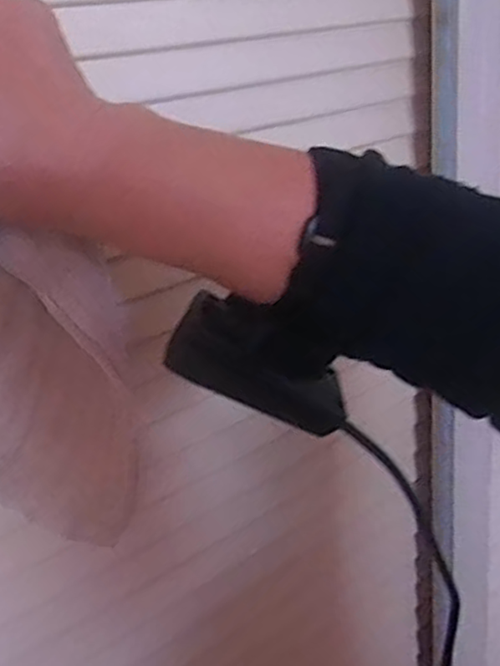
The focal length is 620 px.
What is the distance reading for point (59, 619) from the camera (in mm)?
364

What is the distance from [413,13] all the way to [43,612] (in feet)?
1.411

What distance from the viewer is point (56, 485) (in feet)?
0.929

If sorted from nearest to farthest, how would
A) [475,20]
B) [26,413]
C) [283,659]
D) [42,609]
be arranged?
[26,413]
[42,609]
[475,20]
[283,659]

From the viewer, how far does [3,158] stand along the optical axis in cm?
18.9

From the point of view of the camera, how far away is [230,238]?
21.6 cm

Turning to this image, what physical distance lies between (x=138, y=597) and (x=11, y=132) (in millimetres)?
309

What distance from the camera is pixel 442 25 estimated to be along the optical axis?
0.397 m

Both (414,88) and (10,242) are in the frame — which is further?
(414,88)

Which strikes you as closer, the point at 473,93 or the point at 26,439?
the point at 26,439

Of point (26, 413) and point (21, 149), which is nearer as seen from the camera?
point (21, 149)

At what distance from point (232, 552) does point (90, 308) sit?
0.250 meters

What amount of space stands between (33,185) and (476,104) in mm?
337

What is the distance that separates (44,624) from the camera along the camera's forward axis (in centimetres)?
35.9

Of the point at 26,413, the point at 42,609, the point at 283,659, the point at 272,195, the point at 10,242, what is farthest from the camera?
the point at 283,659

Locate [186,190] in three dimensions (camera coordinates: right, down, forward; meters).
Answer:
(-0.022, -0.050, 0.209)

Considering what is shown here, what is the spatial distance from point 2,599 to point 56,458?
109 mm

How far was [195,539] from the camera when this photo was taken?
0.418 m

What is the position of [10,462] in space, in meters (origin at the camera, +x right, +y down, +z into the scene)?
(-0.109, 0.058, 0.277)

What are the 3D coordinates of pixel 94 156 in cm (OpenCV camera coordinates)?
(-5.3, -6.1, 19.9)

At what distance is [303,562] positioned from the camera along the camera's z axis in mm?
504

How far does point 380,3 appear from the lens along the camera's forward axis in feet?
1.258

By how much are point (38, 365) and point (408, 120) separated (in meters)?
0.306
